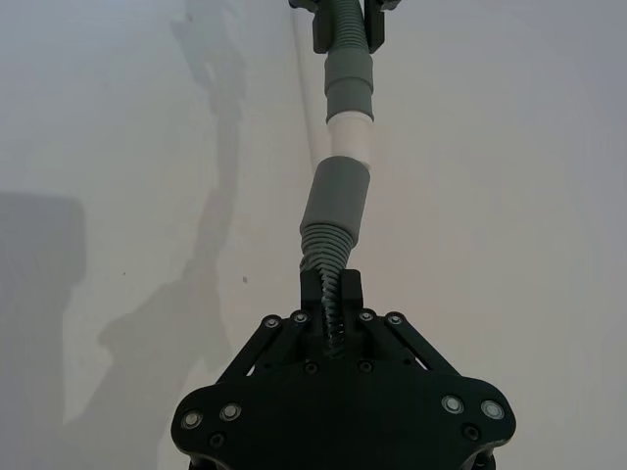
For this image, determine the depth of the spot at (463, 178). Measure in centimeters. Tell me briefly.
The spot at (463, 178) sits 43.7 cm from the camera.

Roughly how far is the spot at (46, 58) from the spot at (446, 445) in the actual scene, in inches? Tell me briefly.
Measured point to point, the spot at (46, 58) and the spot at (446, 445) are 10.5 in apart.

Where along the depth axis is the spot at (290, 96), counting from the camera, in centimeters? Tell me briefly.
In camera coordinates, the spot at (290, 96) has a depth of 40.5 cm.

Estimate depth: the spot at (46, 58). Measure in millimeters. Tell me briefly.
The distance between the lens and the spot at (46, 58) is 214 mm.

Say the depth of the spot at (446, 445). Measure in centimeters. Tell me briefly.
The spot at (446, 445) appears at a camera distance of 9.0 cm.

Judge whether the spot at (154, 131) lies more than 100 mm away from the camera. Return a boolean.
True

